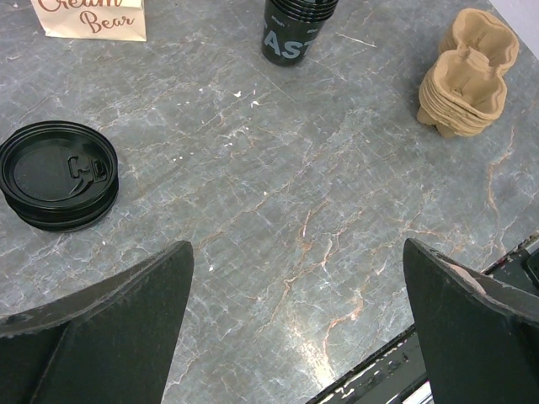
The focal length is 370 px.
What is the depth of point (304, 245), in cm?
41.5
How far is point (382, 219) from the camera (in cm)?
45.9
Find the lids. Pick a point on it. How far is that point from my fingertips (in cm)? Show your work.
Where the fingertips would meet: pixel (296, 248), depth ≈ 14.9 cm
Lids: pixel (56, 174), depth ≈ 32.3 cm
Ahead = object depth − fingertip depth = 32.3 − 14.9 = 17.4 cm
Right of the fingertips ≈ -21.7 cm
Down from the fingertips ≈ -4.4 cm
Total distance = √(ahead² + right² + down²) = √(17.4² + (-21.7)² + (-4.4)²) = 28.2 cm
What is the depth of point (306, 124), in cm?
48.2
